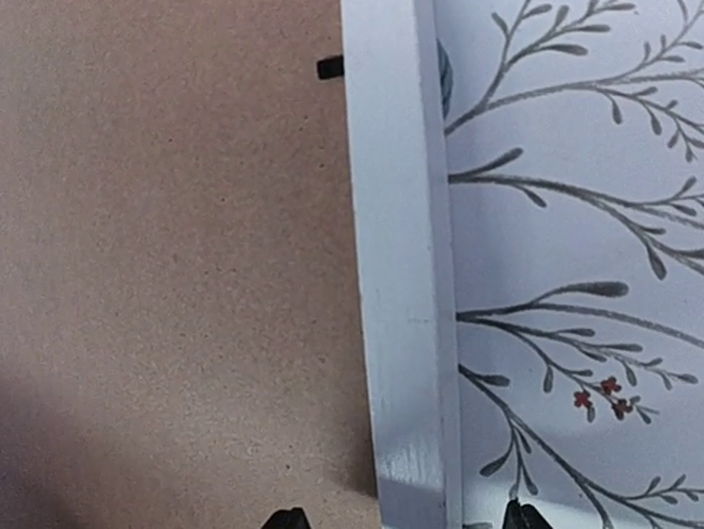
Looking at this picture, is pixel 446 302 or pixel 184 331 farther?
pixel 184 331

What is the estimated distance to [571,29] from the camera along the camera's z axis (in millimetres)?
84

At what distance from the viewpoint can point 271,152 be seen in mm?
111

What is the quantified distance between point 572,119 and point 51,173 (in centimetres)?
16.3

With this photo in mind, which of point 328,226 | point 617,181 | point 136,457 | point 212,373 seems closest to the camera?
point 617,181

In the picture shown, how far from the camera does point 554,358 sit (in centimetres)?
9.4

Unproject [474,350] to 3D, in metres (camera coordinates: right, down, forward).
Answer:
(0.026, 0.018, 0.100)

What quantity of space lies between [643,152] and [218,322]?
10.7 centimetres

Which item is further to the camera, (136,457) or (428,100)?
(136,457)

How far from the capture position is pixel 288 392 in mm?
119

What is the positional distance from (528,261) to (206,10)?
0.101 meters

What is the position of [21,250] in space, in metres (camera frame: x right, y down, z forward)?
(-0.132, -0.007, 0.168)

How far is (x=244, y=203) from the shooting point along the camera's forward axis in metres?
0.117

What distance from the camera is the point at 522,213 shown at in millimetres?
93

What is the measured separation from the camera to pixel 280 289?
0.116m

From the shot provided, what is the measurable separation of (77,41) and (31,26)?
39 mm

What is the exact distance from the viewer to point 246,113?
11.3 centimetres

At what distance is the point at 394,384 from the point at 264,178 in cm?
5.5

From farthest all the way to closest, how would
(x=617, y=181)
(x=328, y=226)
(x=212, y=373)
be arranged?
(x=212, y=373)
(x=328, y=226)
(x=617, y=181)

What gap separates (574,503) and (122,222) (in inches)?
5.58

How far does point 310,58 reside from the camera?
0.103 metres

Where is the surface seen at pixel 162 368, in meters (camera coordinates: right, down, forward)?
(-0.056, 0.030, 0.138)
